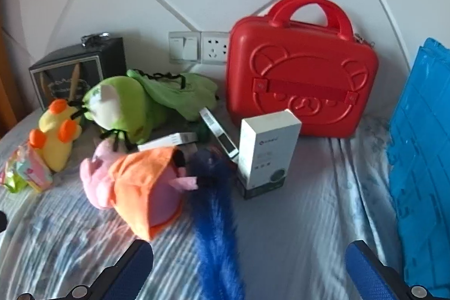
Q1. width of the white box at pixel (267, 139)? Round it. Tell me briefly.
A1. Around 8 centimeters across.

